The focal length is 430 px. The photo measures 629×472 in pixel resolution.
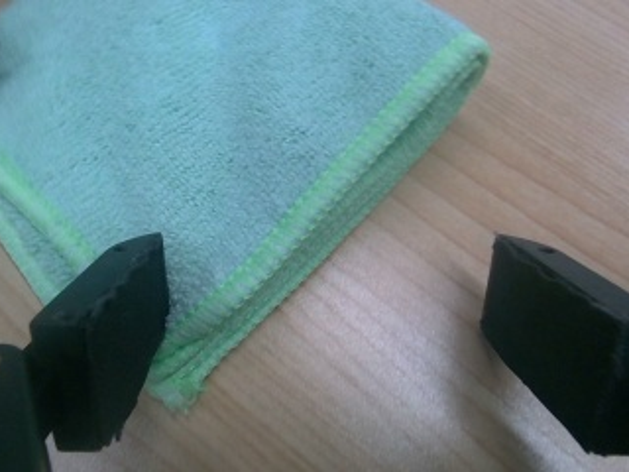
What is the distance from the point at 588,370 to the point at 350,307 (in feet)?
0.17

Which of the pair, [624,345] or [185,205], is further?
[185,205]

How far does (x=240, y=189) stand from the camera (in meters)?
0.09

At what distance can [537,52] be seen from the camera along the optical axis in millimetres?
145

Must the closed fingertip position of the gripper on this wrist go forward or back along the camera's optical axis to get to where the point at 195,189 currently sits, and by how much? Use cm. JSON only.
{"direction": "back", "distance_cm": 1.8}

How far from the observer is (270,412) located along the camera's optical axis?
9.6 cm

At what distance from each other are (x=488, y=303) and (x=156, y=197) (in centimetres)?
7.6

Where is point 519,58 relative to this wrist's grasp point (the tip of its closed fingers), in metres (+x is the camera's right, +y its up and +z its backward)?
(0.065, 0.065, -0.031)

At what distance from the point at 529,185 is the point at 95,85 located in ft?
0.40

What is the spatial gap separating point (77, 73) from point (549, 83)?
0.464 ft

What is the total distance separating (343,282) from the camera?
0.359 feet

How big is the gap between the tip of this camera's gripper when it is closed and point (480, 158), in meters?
0.06

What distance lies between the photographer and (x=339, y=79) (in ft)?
0.32

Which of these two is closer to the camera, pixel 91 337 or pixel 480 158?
pixel 91 337

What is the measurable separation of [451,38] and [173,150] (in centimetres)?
6.7

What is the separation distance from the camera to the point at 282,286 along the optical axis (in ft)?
0.32

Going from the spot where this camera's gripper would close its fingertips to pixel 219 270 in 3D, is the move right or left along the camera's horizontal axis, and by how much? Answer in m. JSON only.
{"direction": "left", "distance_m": 0.022}

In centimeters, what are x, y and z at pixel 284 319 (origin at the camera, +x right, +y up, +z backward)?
(-0.8, -2.1, -10.5)

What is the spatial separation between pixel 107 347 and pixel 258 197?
0.142 feet

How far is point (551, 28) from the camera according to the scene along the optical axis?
0.15 metres

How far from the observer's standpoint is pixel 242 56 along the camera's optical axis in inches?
4.09

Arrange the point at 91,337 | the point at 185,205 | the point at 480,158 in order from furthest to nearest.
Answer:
the point at 480,158 → the point at 185,205 → the point at 91,337

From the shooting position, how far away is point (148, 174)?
0.10 meters

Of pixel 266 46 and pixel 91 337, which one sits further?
pixel 266 46

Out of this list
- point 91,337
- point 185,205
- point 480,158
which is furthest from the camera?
point 480,158

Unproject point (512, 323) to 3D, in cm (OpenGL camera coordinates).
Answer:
(3.7, -1.6, -8.1)

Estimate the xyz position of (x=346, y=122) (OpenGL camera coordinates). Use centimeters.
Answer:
(0.7, 2.5, -9.4)
